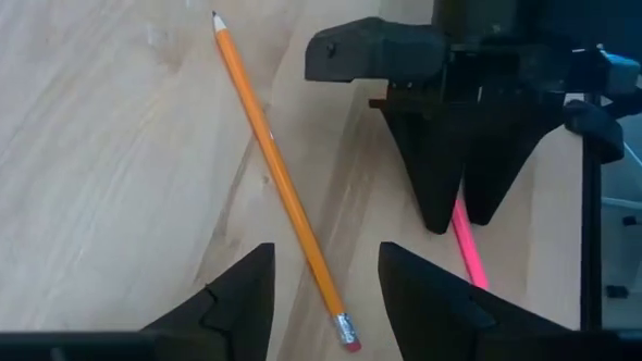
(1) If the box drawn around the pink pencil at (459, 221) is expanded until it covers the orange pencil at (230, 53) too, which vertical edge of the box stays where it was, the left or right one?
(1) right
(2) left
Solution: (1)
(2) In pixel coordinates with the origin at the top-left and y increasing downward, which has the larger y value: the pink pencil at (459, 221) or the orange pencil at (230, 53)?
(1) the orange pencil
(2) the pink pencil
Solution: (2)
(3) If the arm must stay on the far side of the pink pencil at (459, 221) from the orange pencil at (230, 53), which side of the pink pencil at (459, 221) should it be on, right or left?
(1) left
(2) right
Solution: (2)
